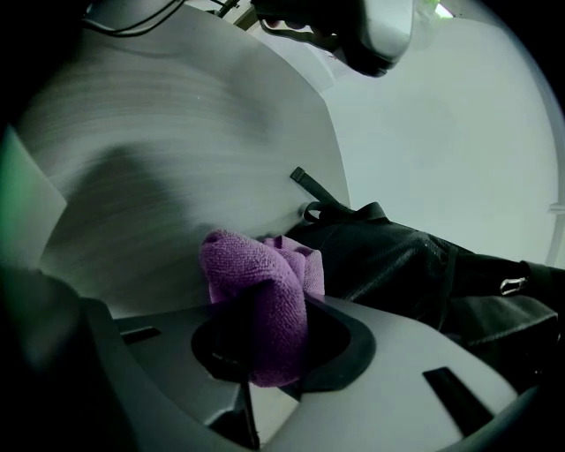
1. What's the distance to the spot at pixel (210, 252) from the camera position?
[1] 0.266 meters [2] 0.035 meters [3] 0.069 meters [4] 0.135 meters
3
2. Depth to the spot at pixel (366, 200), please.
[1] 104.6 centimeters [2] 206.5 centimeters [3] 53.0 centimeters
3
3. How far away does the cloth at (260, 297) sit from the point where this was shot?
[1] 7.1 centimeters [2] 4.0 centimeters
1
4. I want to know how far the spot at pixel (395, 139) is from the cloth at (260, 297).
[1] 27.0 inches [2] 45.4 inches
1
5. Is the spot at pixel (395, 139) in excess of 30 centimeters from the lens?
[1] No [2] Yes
2
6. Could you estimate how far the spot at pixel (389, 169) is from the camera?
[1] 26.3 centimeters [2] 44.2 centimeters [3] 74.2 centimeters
2
